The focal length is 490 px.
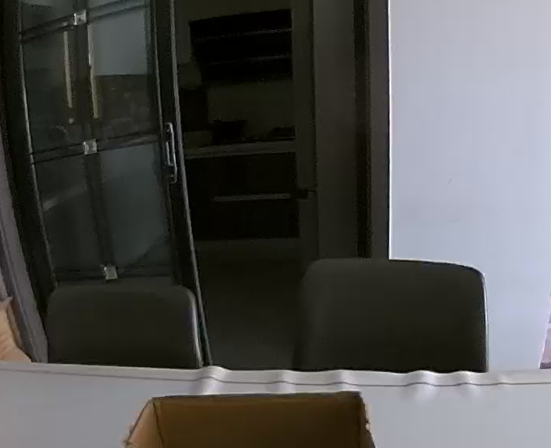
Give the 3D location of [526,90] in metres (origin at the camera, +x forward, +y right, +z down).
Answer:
(1.349, 0.755, -0.458)

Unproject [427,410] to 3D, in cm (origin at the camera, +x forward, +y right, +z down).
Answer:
(65.3, 22.4, 27.1)

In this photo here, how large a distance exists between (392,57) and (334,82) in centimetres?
30.8

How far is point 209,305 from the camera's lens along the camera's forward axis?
9.059 ft

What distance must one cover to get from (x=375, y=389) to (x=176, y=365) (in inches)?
14.81

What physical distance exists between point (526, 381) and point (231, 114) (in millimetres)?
3143

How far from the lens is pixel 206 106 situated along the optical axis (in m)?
3.565

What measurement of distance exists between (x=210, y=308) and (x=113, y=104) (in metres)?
1.378

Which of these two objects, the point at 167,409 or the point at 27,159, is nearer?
the point at 167,409

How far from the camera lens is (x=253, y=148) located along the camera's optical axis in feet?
11.499

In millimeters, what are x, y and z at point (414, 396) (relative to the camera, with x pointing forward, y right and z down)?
(694, 214, 263)

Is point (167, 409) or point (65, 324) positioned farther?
point (65, 324)

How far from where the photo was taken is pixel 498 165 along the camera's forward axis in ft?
4.695

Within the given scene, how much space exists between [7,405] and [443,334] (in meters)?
0.848

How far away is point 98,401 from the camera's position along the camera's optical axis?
2.469ft

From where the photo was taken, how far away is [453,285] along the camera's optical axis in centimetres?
89.9

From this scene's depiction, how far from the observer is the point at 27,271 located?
6.390 feet

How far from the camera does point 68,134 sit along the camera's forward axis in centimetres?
178.3

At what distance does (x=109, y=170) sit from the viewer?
1801 millimetres

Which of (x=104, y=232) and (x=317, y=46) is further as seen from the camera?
(x=104, y=232)

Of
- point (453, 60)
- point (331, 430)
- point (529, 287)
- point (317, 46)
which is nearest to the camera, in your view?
point (331, 430)

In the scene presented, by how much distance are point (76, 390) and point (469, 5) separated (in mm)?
1443

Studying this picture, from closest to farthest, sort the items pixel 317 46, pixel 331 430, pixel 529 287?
1. pixel 331 430
2. pixel 529 287
3. pixel 317 46
